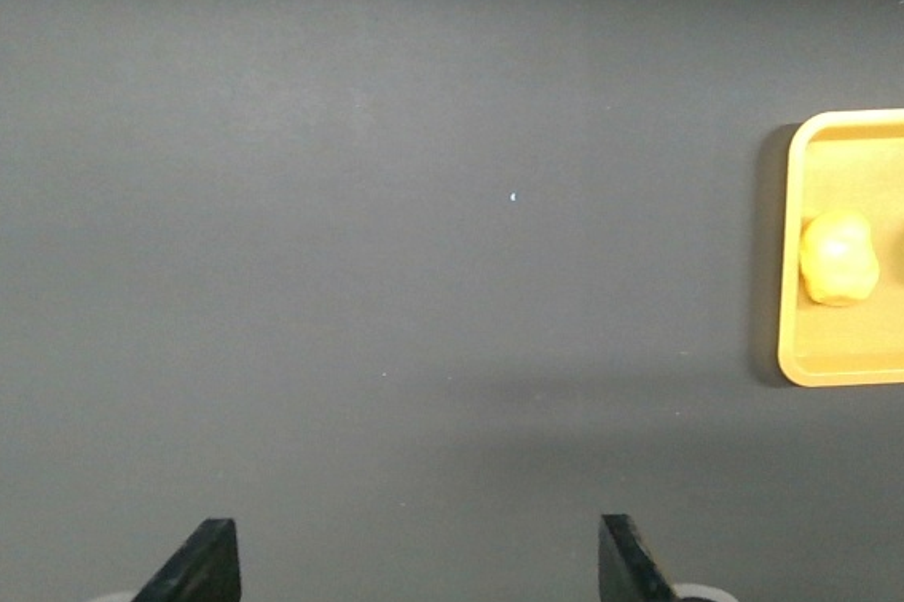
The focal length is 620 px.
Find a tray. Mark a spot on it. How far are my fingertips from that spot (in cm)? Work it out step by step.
Where the fingertips would meet: pixel (420, 557), depth ≈ 16.4 cm
Tray: pixel (892, 164), depth ≈ 60.1 cm
Forward = object depth − fingertip depth = 60.1 − 16.4 = 43.7 cm
Right of the fingertips ≈ 43.5 cm
Down from the fingertips ≈ -21.9 cm
Straight-line distance = √(forward² + right² + down²) = √(43.7² + 43.5² + (-21.9)²) = 65.4 cm
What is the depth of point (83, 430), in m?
0.649
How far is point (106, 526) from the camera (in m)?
0.671
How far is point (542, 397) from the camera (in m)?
0.647
